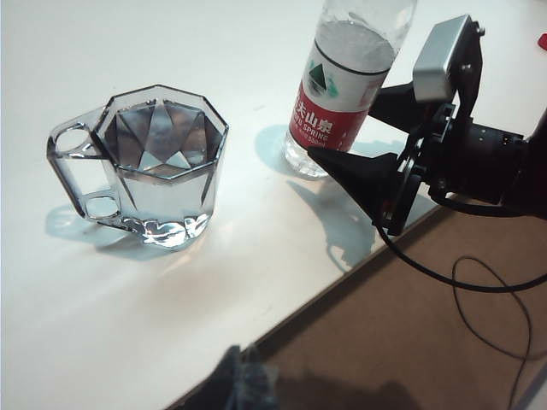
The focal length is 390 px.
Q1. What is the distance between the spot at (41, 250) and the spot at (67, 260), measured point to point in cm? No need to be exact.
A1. around 2 cm

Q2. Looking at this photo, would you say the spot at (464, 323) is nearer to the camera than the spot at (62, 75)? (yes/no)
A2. no

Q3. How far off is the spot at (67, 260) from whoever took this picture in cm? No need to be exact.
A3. around 29 cm

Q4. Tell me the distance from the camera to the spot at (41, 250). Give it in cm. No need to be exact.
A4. around 29 cm

